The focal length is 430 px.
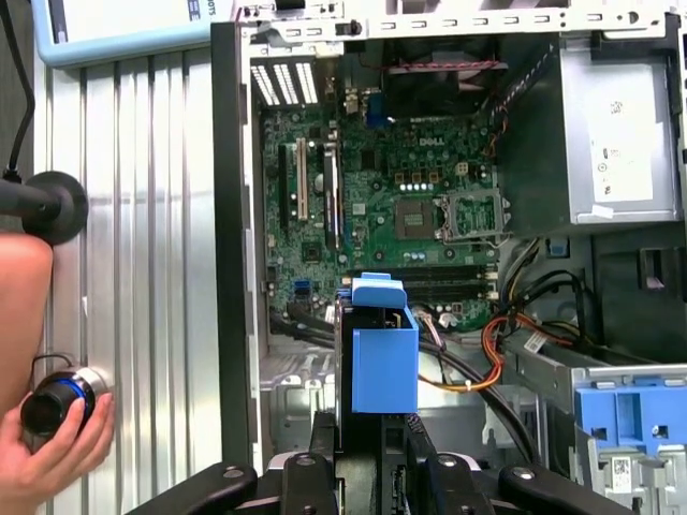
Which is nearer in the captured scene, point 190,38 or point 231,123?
point 231,123

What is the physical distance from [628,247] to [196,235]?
0.442 m

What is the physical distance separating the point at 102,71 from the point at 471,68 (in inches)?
16.50

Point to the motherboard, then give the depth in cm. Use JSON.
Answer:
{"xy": [408, 214], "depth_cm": 45.3}

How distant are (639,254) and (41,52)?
0.613 metres

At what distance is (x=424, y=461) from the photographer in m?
0.113

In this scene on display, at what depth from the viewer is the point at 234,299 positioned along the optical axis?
11.72 inches

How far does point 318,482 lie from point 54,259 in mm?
502

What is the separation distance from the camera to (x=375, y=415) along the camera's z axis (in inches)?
5.16

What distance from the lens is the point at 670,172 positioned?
30.9cm

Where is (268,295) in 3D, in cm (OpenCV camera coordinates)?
(-8.0, 3.5, 45.2)

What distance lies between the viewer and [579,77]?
314mm

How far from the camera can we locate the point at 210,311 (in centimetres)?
47.1

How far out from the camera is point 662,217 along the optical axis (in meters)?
0.308

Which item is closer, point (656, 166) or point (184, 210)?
point (656, 166)

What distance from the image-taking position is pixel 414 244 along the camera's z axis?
17.82 inches

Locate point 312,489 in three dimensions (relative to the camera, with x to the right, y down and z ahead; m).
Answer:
(-0.007, 0.051, 0.094)

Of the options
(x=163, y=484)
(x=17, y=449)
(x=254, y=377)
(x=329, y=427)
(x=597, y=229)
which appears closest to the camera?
(x=329, y=427)
